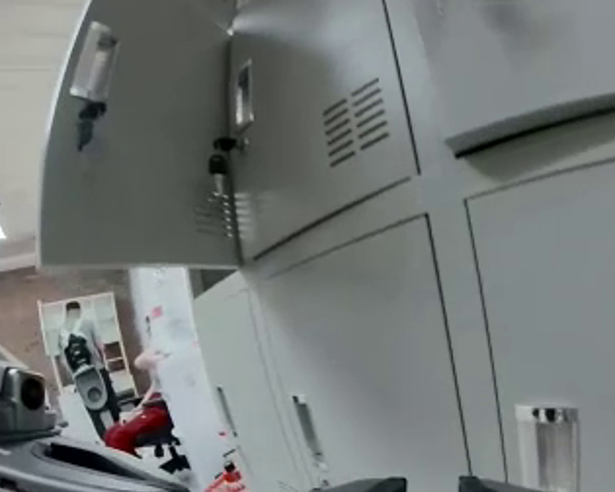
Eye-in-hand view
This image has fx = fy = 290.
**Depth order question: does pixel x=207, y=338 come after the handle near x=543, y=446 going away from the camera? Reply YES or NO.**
YES

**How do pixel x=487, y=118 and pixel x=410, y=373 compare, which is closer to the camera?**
pixel x=487, y=118

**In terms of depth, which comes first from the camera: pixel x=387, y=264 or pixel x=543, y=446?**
pixel x=543, y=446

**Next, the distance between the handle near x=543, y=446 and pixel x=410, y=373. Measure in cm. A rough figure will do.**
approximately 12 cm

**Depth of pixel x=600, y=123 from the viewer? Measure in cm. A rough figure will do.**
approximately 12 cm

